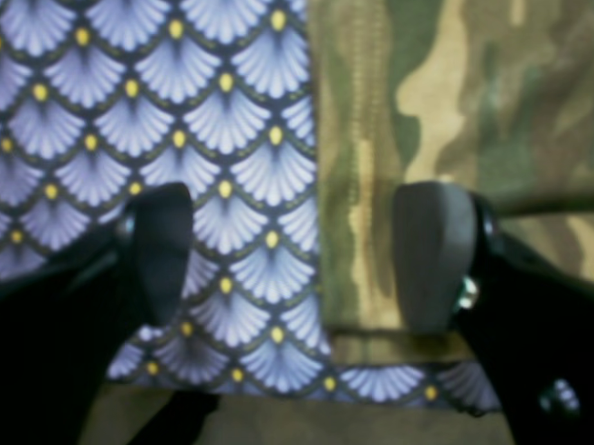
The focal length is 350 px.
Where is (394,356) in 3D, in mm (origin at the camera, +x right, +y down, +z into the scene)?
(35, 49, 125)

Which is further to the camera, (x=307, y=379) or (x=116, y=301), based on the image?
(x=307, y=379)

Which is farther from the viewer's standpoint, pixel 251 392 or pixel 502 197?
pixel 251 392

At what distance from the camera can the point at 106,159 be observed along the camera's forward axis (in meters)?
0.141

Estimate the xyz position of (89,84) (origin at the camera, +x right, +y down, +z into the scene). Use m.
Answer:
(-0.082, -0.054, 0.138)

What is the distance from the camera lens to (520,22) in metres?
0.107

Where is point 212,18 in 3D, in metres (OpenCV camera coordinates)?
(-0.031, -0.074, 0.128)

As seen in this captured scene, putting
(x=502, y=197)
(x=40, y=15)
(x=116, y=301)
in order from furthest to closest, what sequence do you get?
(x=40, y=15) > (x=502, y=197) > (x=116, y=301)

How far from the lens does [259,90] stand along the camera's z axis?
12.9 centimetres

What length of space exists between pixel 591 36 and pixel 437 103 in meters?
0.045

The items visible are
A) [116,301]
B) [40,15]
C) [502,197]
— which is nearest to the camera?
[116,301]

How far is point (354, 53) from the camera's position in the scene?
0.378 feet

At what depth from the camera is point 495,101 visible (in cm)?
11.0

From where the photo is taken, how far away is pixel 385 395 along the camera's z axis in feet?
0.442

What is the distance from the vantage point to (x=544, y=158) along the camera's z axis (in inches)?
4.42

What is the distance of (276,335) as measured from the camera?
0.140 meters

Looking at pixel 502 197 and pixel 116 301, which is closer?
pixel 116 301

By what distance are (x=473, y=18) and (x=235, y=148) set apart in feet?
0.294

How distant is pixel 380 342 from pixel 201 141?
101mm

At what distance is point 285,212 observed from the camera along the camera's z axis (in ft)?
0.434

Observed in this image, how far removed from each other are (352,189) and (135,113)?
0.295ft

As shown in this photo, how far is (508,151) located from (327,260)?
6.9 centimetres

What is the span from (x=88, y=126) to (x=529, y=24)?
0.160m
